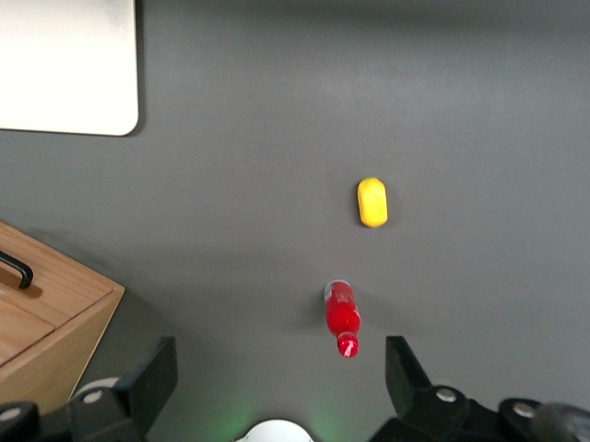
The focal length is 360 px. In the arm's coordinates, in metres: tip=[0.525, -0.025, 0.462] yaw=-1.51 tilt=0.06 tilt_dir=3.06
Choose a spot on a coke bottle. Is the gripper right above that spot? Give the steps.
Coke bottle: at (342, 318)
Going straight down, the gripper lands at: (297, 199)
Error right in the image ≈ 0.065 m
Error up in the image ≈ -0.160 m
Image right, in the arm's axes = (cos(yaw), sin(yaw)) = (cos(-1.51), sin(-1.51)) = (0.061, -0.998)
Image up, in the arm's axes = (-sin(yaw), cos(yaw)) = (0.998, 0.061)
Move = error right · image right + error up · image up = 0.065 · (0.061, -0.998) + (-0.160) · (0.998, 0.061) = (-0.156, -0.075) m
Goal = tip + move = (0.525, -0.025) + (-0.156, -0.075) = (0.369, -0.100) m
Length of the move = √((-0.156)² + (-0.075)²) = 0.173 m
Lined up (within 0.02 m)? 0.173 ≥ 0.02, so no
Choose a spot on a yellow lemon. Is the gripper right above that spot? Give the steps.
Yellow lemon: at (372, 202)
Going straight down, the gripper lands at: (297, 199)
Error right in the image ≈ 0.122 m
Error up in the image ≈ 0.000 m
Image right, in the arm's axes = (cos(yaw), sin(yaw)) = (cos(-1.51), sin(-1.51)) = (0.061, -0.998)
Image up, in the arm's axes = (-sin(yaw), cos(yaw)) = (0.998, 0.061)
Move = error right · image right + error up · image up = 0.122 · (0.061, -0.998) + 0.000 · (0.998, 0.061) = (0.007, -0.122) m
Goal = tip + move = (0.525, -0.025) + (0.007, -0.122) = (0.532, -0.147) m
Length of the move = √(0.007² + (-0.122)²) = 0.122 m
Lined up (within 0.02 m)? 0.122 ≥ 0.02, so no
